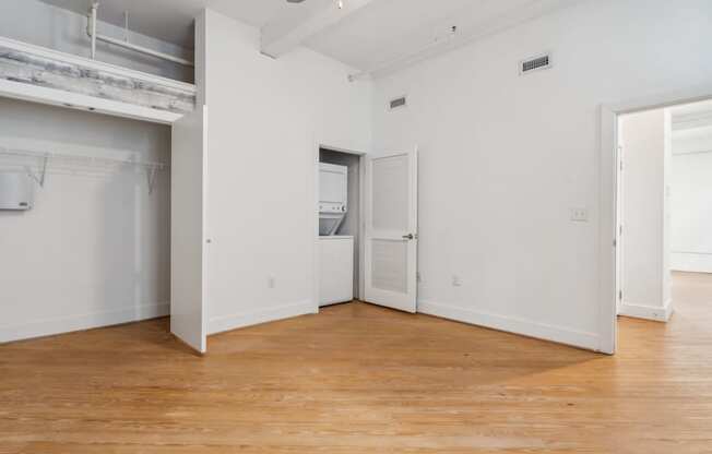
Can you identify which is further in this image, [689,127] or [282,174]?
[689,127]

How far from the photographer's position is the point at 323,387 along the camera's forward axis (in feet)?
7.88

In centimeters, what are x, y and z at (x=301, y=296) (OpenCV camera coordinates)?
(-65, 83, 438)

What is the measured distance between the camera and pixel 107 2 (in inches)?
132

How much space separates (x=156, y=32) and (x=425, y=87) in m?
3.06

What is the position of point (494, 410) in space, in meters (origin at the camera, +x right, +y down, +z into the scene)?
(0.80, 1.07, 2.12)

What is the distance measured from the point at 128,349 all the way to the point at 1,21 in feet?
9.99

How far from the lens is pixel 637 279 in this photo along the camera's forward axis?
4355 mm

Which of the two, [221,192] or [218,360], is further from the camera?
[221,192]

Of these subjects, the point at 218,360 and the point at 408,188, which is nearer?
the point at 218,360

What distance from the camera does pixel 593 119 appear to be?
3160 mm

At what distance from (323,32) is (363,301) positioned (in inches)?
134

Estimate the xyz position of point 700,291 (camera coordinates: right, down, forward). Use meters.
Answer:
(5.53, 1.04, 5.85)

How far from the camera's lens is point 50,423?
1.94 meters

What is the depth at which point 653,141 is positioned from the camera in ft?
13.9

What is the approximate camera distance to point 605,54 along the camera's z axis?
10.1 ft

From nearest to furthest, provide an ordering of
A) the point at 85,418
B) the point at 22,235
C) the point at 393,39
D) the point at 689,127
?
the point at 85,418
the point at 22,235
the point at 393,39
the point at 689,127

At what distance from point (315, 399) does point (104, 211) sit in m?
3.12

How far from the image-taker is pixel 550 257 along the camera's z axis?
11.2 feet

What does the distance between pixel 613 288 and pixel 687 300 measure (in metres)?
3.39

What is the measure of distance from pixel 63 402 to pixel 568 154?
4.21 metres

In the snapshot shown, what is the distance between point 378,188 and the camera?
4.91 meters

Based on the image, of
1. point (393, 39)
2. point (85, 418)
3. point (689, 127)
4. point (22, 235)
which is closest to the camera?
point (85, 418)
